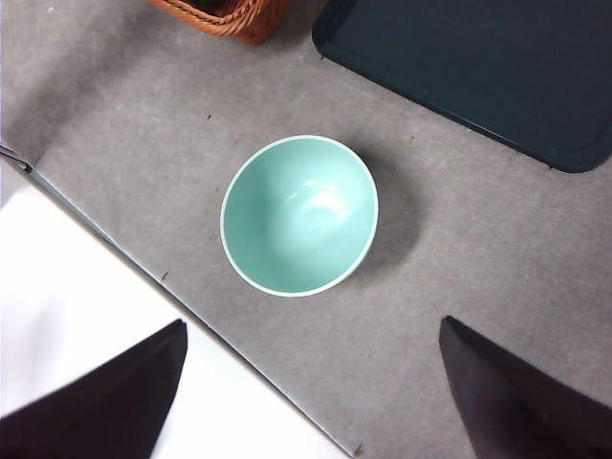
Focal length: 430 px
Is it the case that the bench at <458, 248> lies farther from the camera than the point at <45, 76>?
no
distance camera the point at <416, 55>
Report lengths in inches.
14.4 inches
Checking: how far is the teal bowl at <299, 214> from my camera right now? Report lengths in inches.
14.5 inches
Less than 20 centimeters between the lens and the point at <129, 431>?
yes
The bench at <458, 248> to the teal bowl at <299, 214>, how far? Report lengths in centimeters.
13.1 centimeters
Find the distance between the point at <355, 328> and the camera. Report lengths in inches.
13.1 inches
